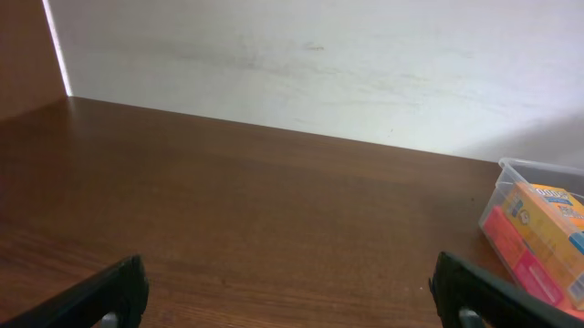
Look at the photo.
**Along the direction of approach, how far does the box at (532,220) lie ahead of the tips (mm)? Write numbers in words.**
one hundred ninety-four millimetres

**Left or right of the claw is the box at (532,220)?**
right

